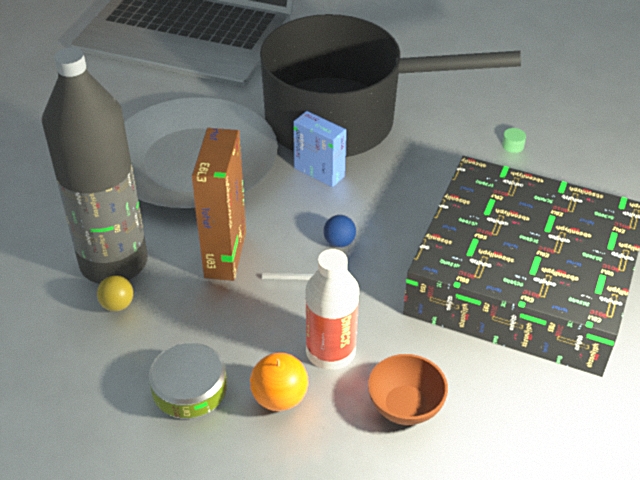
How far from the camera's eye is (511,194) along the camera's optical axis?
119.0 cm

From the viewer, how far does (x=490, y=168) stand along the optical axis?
122.5 cm

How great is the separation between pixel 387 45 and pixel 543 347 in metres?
0.531

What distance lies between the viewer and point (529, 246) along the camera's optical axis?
3.694 feet

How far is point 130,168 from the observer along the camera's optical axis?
1.101 metres

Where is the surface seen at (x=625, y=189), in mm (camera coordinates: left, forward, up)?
(-425, 1314, 70)

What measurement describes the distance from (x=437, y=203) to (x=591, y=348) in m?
0.321

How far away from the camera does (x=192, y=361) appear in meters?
1.057

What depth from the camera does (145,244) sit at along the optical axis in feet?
3.941

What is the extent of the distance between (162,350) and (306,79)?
1.827 feet

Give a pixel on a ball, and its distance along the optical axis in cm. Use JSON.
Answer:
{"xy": [115, 293], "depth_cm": 112.4}

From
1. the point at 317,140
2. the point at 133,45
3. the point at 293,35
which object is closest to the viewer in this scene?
the point at 317,140

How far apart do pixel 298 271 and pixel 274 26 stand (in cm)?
54.6

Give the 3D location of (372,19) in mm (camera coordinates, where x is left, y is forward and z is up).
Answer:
(-90, 1614, 376)

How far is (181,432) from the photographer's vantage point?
103.2 cm

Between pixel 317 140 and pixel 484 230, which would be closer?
pixel 484 230

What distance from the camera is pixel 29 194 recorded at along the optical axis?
4.264 feet

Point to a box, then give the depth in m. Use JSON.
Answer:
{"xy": [319, 148], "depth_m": 1.281}
